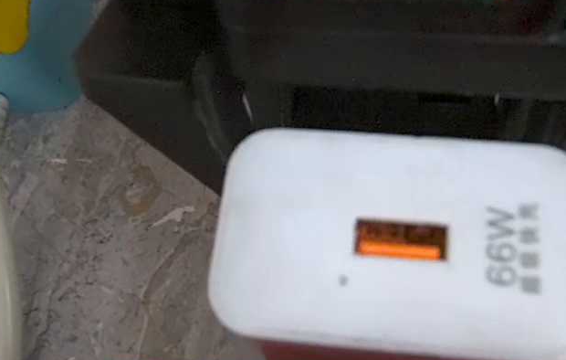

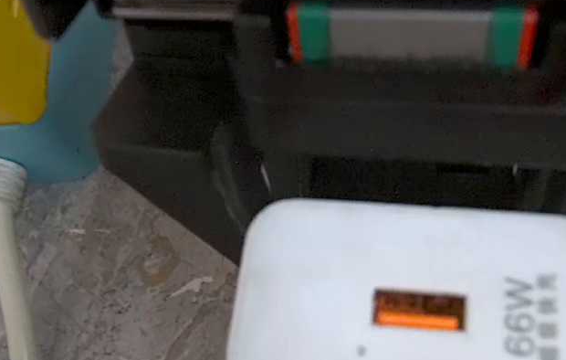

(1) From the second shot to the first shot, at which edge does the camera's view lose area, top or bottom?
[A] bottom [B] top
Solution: [B] top
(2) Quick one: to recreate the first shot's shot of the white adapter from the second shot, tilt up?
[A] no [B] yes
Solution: [A] no
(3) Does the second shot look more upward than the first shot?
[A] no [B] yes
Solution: [B] yes
